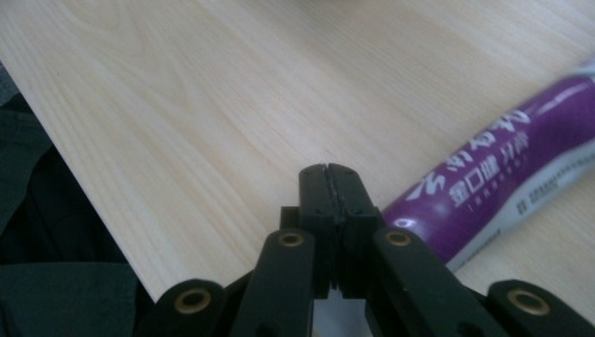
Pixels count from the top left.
1. Depth reading at the spot at (418, 142)? I need it in centimeters.
13.9
2. how far away is the spot at (59, 72) from the camera in this shot
I need it in centimeters.
17.1
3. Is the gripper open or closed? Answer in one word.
Closed
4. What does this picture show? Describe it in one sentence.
A black gripper points over a light wooden table where a purple and white tube-shaped item with white lettering lies to the right, with dark fabric visible past the table's edge on the left.
5. Let me know how far beyond the toothpaste tube at (507, 160) the spot at (396, 164) sits along the viewing direction. I need it in centimeters.
2.0
6. Depth estimate for the spot at (348, 129), please. I need it in centimeters.
14.4
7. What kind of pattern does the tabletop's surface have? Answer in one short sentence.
It has a pale wood-grain pattern.
